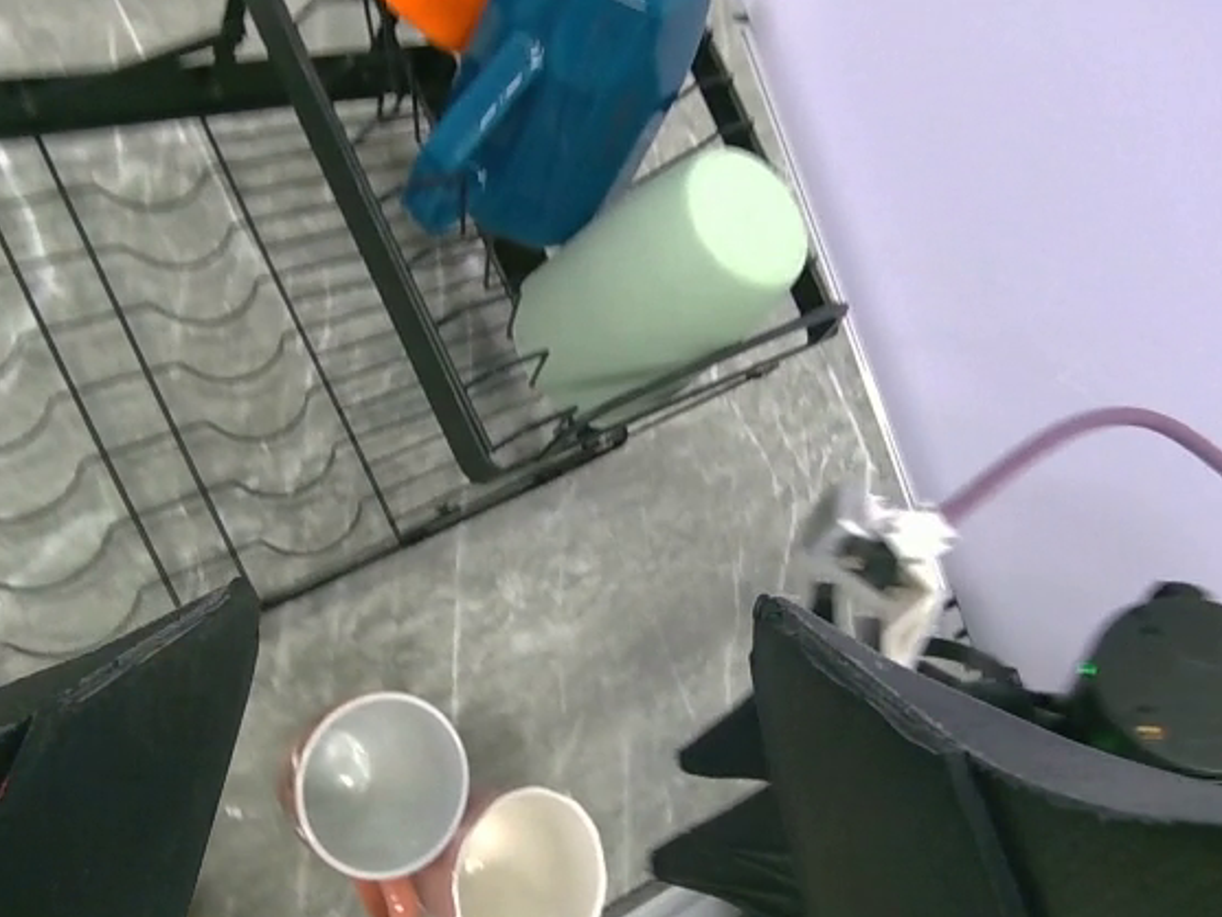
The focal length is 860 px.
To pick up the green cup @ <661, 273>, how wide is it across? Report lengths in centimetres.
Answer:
6.5 centimetres wide.
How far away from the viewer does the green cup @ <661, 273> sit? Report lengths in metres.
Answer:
The camera is 0.286 metres from the green cup @ <661, 273>.
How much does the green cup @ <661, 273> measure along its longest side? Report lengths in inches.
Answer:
My estimate is 4.5 inches.
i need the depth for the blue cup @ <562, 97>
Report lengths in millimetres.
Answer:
Somewhere near 288 millimetres.
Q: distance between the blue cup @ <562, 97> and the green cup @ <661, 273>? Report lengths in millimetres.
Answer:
Around 68 millimetres.
